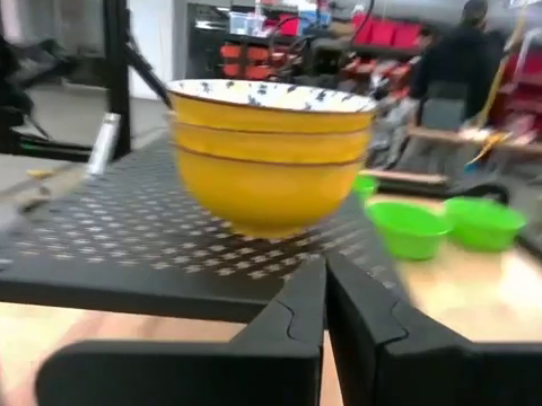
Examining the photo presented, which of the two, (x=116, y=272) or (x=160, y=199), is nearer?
(x=116, y=272)

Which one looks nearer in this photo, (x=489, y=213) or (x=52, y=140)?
(x=489, y=213)

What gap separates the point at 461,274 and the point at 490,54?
9.544ft

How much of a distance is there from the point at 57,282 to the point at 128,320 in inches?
8.03

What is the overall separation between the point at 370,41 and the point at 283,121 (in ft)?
10.010

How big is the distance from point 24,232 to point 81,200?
51 millimetres

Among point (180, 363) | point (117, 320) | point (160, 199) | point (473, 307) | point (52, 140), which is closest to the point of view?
point (180, 363)

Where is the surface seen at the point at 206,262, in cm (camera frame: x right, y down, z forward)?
(-3.4, 3.1, 19.4)

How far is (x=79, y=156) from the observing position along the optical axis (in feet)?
2.859

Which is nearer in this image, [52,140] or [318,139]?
[318,139]

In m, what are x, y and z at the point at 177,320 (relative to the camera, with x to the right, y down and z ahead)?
(-0.090, 0.115, 0.357)

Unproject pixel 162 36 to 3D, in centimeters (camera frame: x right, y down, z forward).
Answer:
(-125.2, -192.1, 425.1)

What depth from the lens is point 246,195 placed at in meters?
0.186

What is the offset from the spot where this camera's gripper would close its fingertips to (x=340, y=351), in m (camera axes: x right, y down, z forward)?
(0.002, 0.015, -0.025)

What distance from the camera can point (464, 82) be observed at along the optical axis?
2.786 m

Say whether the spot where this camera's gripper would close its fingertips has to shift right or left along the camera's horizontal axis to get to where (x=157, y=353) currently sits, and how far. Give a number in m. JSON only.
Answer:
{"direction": "left", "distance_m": 0.025}

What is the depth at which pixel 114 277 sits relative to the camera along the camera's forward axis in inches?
6.86

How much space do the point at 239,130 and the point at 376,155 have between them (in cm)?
308.6

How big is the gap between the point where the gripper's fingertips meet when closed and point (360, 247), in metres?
0.122

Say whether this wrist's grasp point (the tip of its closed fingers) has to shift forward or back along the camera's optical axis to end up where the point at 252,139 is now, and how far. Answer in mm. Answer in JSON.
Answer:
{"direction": "forward", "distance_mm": 59}

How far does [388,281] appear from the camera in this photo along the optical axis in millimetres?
187

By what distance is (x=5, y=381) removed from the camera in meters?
0.282

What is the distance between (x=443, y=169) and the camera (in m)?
3.037

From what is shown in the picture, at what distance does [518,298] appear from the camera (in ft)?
1.417

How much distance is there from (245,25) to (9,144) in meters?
2.931

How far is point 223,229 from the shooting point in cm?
23.3

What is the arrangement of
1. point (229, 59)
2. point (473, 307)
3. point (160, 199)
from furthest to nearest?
point (229, 59)
point (473, 307)
point (160, 199)
